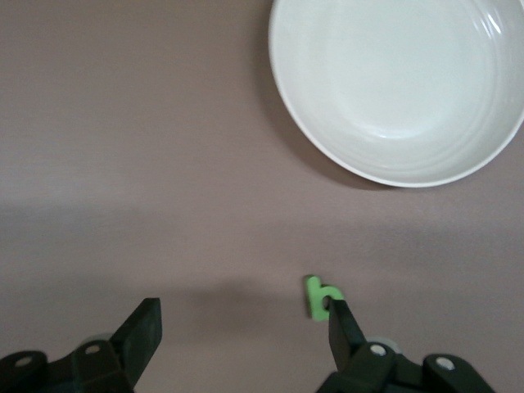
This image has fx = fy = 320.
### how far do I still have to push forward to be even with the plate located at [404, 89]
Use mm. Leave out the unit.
100

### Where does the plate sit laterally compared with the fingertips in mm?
122 right

